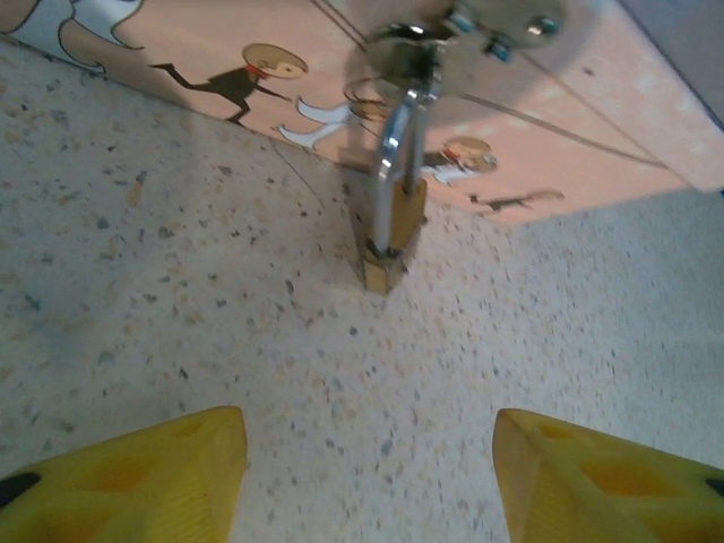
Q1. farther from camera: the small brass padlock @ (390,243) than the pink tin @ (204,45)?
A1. Yes.

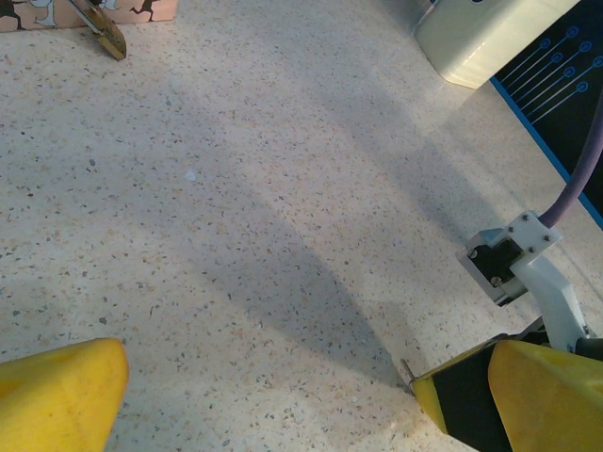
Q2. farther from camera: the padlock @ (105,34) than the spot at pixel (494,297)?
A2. Yes.

